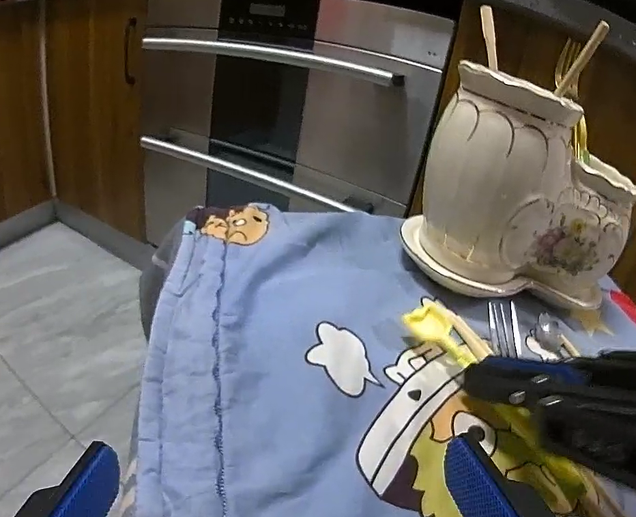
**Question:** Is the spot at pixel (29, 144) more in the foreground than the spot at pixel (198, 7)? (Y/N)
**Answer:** N.

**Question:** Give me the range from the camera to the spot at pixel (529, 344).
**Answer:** I'd say 25.9 cm.

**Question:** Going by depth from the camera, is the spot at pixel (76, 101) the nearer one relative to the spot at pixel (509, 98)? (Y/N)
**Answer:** N.

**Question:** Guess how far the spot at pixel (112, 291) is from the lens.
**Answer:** Approximately 97.4 cm.

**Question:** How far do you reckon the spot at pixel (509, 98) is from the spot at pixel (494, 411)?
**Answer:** Roughly 17.2 cm.

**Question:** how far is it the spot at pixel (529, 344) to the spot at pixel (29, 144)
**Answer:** It comes to 128.1 cm.

